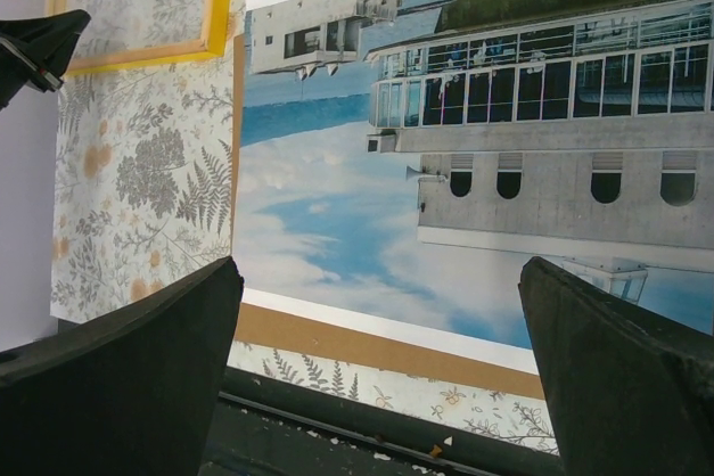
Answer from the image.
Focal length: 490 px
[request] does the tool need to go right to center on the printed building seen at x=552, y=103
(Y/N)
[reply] Y
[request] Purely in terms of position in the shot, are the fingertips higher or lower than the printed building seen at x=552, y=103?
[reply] Lower
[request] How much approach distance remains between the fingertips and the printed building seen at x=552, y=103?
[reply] About 166 mm
